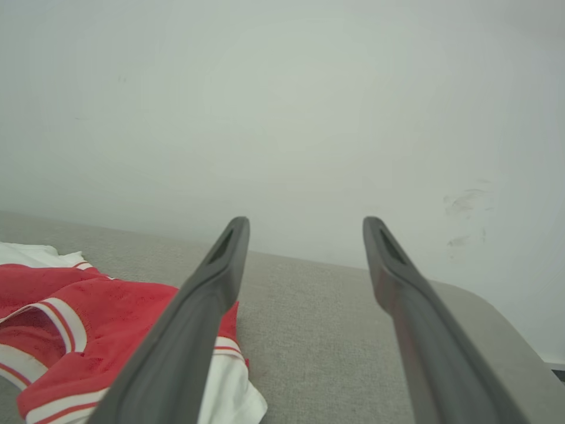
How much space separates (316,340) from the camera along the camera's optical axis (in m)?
0.319

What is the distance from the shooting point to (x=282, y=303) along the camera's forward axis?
37.2 cm

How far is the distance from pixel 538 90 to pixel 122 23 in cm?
80.7

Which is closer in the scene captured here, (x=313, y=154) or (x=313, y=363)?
(x=313, y=363)

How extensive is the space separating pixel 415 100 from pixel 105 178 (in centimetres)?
68.0

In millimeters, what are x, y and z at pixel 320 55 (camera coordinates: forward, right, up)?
(529, 71, 295)

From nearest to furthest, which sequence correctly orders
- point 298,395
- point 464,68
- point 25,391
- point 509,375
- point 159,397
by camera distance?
point 159,397 < point 25,391 < point 298,395 < point 509,375 < point 464,68

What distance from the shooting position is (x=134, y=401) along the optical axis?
2.17 inches

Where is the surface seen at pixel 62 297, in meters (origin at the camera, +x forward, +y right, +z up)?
(0.277, -0.204, -0.080)

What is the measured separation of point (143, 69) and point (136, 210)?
30.3 cm

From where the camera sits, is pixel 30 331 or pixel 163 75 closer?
pixel 30 331

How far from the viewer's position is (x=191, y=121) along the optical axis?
1.963 feet

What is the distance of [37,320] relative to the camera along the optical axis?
27.5 cm

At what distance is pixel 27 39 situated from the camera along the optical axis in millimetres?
582

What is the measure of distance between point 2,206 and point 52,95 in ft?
1.058

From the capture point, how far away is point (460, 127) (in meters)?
0.540

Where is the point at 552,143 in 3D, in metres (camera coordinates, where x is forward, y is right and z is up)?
(0.527, 0.550, 0.139)

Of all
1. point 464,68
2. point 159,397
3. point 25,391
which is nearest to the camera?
point 159,397

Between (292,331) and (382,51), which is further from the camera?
(382,51)

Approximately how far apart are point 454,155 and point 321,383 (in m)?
0.512

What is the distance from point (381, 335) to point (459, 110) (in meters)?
0.458

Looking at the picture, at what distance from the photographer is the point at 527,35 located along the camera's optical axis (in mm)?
467

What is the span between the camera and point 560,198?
56.2 centimetres
